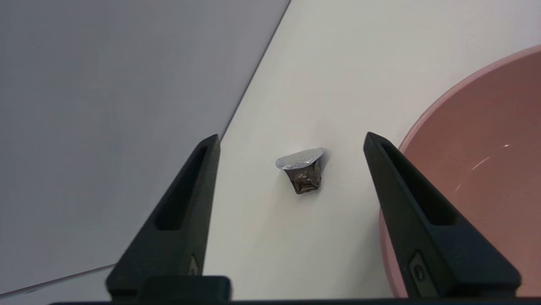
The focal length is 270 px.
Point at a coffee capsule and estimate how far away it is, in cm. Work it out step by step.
Position in the image: (303, 171)
Opposite edges: (298, 152), (309, 191)
Size in pixels = √((309 - 298)² + (191 - 152)²) = 41 px
Real size ≈ 3.1 cm
Depth = focal length × real size / size in pixels = 270 × 3.1 / 41 = 20.4 cm
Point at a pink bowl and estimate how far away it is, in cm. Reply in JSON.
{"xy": [486, 169], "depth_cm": 15.7}
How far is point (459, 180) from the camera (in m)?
0.158
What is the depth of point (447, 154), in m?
0.150
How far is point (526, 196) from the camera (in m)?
0.151
